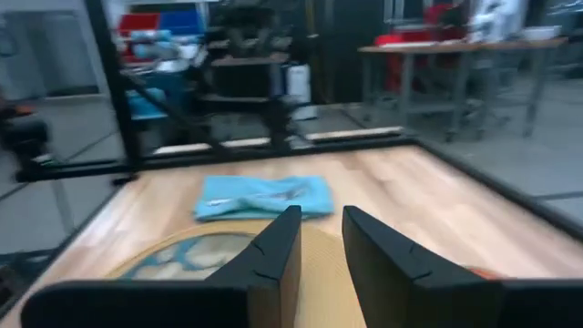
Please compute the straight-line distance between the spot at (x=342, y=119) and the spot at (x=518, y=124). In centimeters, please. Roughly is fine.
222 centimeters
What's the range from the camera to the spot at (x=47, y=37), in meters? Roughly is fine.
4.87 meters
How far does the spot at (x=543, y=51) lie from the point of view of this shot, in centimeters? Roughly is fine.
316 centimeters
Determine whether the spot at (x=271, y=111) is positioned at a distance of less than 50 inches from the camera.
Yes
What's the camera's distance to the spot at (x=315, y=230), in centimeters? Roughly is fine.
45 centimeters
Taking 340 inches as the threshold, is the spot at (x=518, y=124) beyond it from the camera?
No
